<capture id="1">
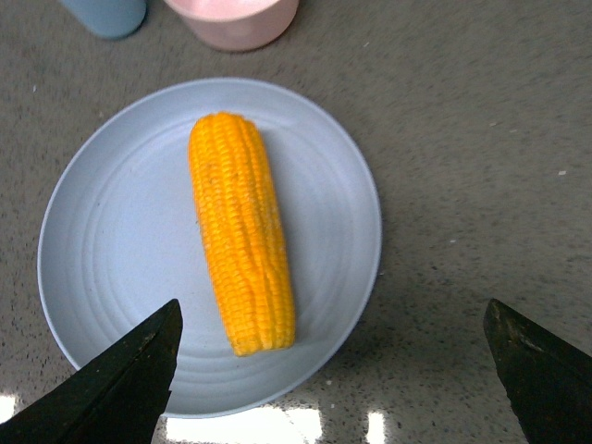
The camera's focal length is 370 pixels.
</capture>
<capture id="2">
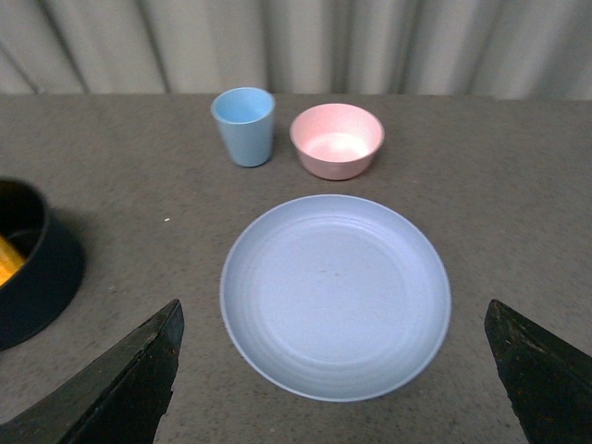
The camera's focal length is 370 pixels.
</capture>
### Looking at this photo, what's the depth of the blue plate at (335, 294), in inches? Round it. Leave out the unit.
15

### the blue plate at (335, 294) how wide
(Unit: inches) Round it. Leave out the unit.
9

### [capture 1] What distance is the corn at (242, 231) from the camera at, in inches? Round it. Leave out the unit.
8

